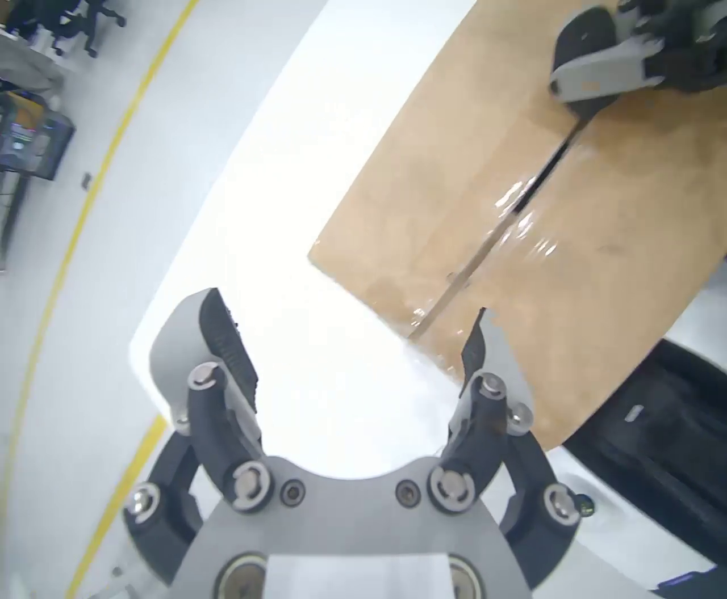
Of point (380,462) and point (366,195), the one with the larger depth is point (380,462).
distance from point (274,343) to point (366,195) is roughly 315 mm
The estimated depth of point (366,8) from the camera is 399 mm.
